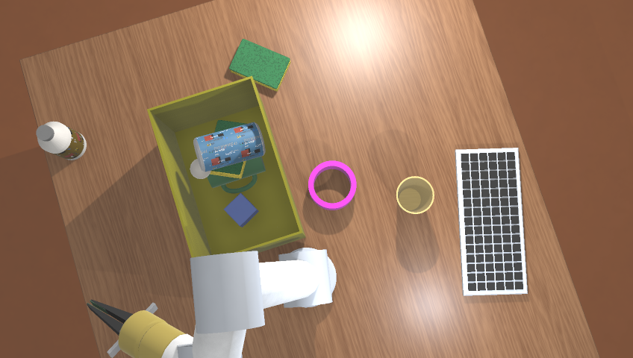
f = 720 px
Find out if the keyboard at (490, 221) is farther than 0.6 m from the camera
Yes.
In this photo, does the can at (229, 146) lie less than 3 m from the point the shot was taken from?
Yes.
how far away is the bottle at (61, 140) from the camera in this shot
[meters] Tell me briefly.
1.40 m, roughly.
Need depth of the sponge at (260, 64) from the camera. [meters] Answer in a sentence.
Its depth is about 1.51 m.
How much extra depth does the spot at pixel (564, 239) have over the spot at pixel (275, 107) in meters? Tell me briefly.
Close to 0.69 m.
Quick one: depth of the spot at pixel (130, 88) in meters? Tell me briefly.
Depth: 1.53 m.
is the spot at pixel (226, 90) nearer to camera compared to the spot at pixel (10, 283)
Yes.
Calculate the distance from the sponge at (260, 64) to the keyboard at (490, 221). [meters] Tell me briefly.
Best guess: 0.58 m.
